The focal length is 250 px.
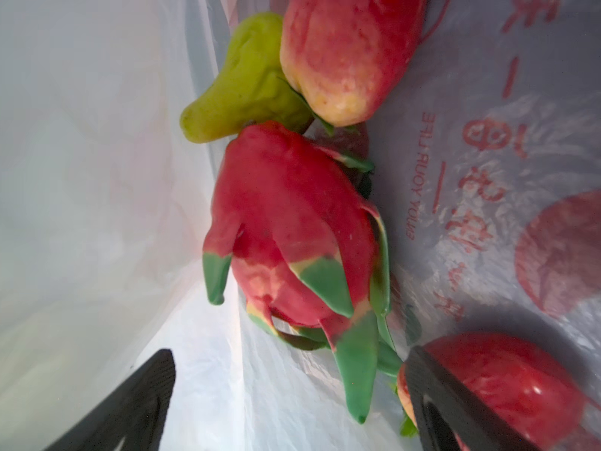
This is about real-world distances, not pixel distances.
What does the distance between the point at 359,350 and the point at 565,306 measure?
0.297ft

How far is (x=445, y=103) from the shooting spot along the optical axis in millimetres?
110

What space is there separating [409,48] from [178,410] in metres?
0.476

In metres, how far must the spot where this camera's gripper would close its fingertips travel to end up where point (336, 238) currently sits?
0.060

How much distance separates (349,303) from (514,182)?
0.082 metres

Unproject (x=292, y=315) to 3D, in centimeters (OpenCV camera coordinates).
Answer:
(-0.5, 4.7, 14.3)

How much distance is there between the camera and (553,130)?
8.7 centimetres

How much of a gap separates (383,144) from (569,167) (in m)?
0.075

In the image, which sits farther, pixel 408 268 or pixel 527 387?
pixel 408 268

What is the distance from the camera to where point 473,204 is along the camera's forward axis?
11.7 cm

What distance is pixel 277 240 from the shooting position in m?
0.123

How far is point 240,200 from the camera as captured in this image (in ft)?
0.429

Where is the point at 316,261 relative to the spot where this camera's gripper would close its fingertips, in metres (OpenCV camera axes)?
(0.014, -0.032, 0.026)

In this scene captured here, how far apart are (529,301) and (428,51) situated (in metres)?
0.108

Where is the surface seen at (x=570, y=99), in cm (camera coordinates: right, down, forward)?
(8.2, -3.6, 8.1)

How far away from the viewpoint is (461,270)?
0.441 ft

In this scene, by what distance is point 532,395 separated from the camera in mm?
108

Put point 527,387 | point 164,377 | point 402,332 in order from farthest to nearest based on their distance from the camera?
point 402,332, point 527,387, point 164,377

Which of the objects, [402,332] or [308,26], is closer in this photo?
[308,26]

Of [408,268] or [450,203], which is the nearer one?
[450,203]

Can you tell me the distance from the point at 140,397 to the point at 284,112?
0.447 feet

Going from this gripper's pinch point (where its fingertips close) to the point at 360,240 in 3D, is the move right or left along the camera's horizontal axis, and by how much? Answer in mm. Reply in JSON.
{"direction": "right", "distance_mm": 39}

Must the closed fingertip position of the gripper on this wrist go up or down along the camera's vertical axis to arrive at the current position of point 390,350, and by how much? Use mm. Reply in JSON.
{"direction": "down", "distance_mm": 31}

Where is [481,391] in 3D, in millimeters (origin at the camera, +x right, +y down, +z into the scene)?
(78, 67, 117)

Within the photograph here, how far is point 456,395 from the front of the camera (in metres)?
0.074

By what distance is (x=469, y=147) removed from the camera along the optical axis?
0.109m

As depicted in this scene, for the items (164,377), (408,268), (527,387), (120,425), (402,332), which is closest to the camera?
(120,425)
